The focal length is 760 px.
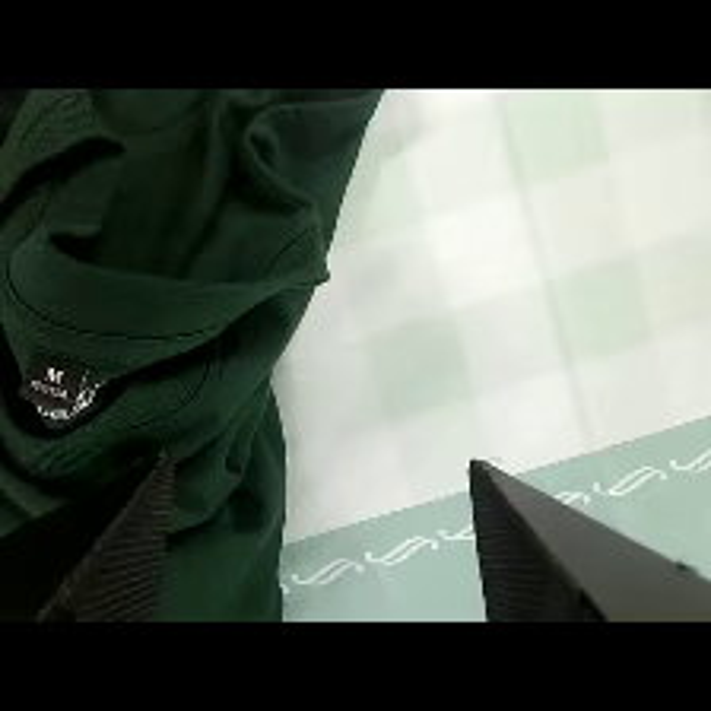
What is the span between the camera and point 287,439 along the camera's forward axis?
1.069ft

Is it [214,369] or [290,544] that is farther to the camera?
[290,544]

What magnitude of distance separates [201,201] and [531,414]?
16.2cm

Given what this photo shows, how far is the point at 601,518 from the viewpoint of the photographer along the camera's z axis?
1.088 feet

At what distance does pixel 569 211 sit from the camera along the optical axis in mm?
309

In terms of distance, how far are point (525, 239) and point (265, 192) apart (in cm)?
11.0

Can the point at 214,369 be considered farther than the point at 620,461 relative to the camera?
No

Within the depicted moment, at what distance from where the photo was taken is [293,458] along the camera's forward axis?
0.33 metres

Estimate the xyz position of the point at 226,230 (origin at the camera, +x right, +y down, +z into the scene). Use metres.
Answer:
(-0.037, -0.049, 0.270)

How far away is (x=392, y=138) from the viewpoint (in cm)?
30.4

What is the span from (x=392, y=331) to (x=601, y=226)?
9.5 cm

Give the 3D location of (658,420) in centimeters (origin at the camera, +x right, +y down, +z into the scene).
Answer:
(13.9, 2.2, 32.4)

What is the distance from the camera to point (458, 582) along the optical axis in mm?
335

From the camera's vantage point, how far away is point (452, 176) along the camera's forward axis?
0.31 metres

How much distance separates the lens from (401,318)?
1.039ft

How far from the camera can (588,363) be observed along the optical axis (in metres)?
0.32

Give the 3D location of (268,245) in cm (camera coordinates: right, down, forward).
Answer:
(-2.2, -4.3, 27.0)

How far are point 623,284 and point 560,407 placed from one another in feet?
0.19

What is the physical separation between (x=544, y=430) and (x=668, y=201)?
105 millimetres

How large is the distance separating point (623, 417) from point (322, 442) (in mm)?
128
